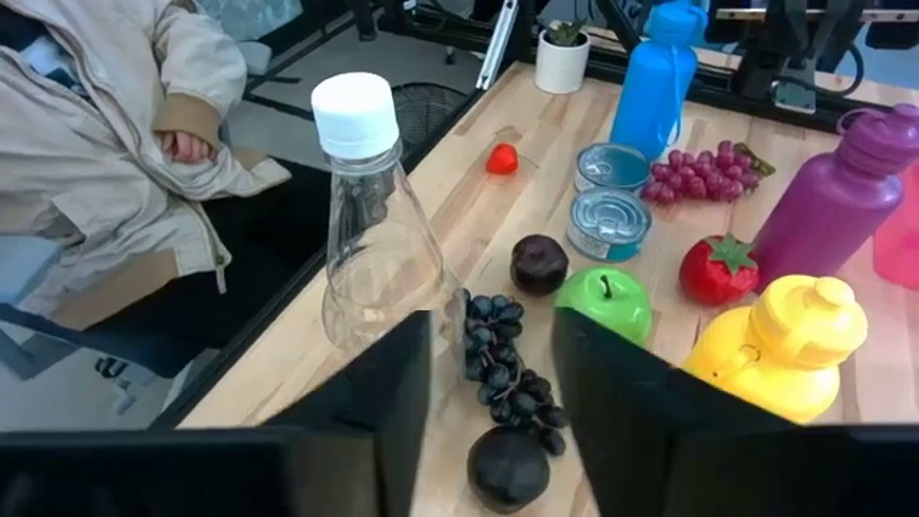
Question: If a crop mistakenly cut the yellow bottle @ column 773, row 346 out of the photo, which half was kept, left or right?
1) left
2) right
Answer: 1) left

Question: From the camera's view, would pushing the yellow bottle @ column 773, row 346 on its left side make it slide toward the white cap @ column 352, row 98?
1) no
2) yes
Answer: 1) no

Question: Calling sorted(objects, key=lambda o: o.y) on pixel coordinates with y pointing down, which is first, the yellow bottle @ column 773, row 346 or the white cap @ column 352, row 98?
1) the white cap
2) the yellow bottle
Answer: 1) the white cap

